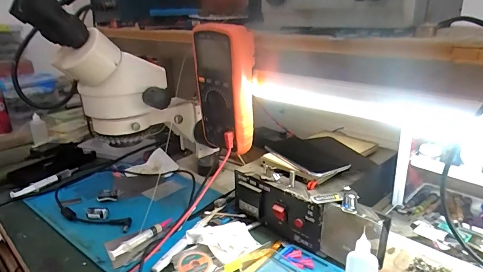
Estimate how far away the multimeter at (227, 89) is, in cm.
49.5
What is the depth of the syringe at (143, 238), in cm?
52.7
